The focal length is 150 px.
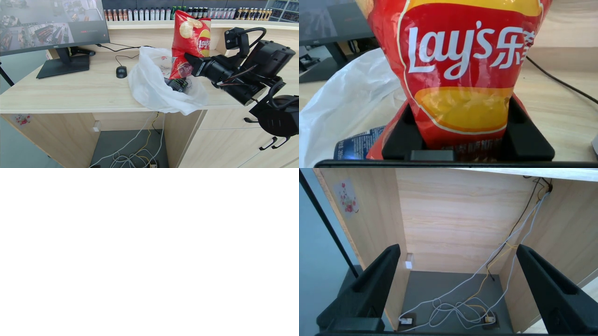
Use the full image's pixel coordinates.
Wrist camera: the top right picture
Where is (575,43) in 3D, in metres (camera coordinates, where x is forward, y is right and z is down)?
(0.429, 0.364, -0.115)

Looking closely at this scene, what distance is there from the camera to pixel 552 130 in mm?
232

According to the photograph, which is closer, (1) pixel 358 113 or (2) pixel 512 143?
(2) pixel 512 143

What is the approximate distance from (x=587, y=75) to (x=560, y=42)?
0.155 m

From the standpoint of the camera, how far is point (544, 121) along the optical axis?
24.8 centimetres

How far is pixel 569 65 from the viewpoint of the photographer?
36.7cm

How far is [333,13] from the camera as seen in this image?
489 millimetres

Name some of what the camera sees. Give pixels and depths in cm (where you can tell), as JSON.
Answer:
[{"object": "chips bag", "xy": [462, 70], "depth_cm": 6.0}, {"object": "shopping bag", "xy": [350, 97]}]

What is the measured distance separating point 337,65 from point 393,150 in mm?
688

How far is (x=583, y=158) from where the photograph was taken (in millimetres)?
195

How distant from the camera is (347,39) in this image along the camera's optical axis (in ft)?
1.695

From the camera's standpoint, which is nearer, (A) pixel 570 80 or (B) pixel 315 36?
(A) pixel 570 80

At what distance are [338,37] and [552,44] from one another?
69.0 centimetres

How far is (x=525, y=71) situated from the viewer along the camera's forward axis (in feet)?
1.212

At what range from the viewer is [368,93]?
26.3cm

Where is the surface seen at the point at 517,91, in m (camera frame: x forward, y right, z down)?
(0.316, 0.146, 0.016)

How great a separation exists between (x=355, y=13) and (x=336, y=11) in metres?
0.063

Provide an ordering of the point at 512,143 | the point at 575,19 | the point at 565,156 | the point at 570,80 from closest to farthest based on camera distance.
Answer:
the point at 512,143 → the point at 565,156 → the point at 570,80 → the point at 575,19
